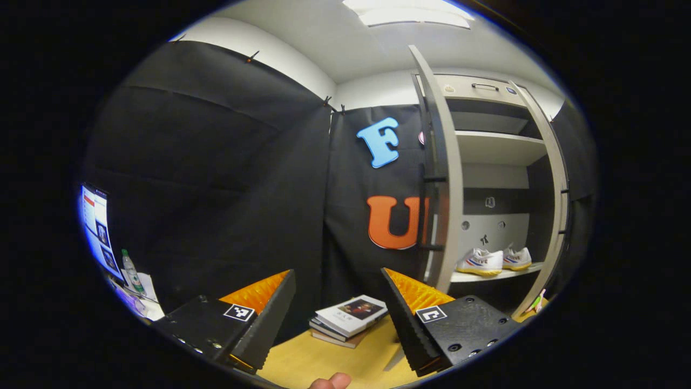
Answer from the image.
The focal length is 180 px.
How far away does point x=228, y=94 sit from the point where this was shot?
about 0.432 m
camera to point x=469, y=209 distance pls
about 0.515 m
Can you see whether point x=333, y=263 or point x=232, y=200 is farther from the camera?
point x=333, y=263
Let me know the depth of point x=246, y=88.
about 0.498 m
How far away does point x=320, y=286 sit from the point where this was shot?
about 0.880 m
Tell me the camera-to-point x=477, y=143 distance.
about 0.383 m
